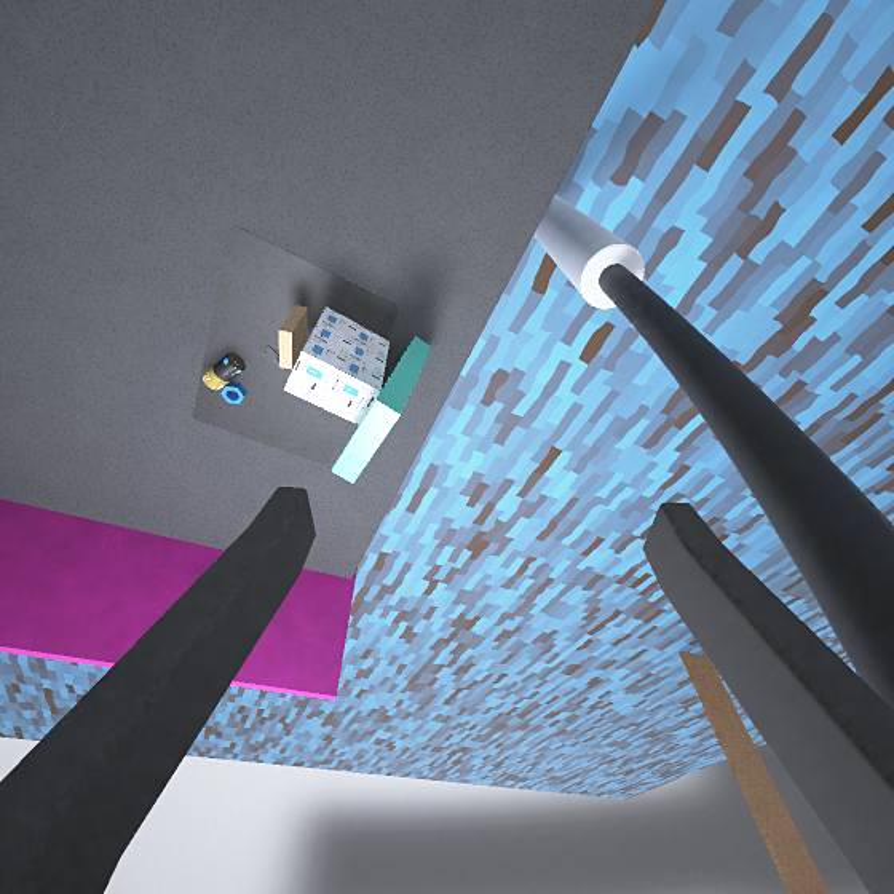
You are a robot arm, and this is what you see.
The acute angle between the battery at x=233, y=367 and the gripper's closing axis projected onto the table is 36 deg.
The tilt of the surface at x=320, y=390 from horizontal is 0 deg.
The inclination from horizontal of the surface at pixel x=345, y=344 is 90 deg.
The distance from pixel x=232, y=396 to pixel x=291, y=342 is 22.2 centimetres.
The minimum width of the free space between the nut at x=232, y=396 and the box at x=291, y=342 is 13.3 centimetres.
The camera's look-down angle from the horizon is 52 deg.
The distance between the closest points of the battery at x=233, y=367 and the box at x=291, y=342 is 9.6 centimetres.
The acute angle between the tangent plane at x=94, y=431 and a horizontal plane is 0 deg.
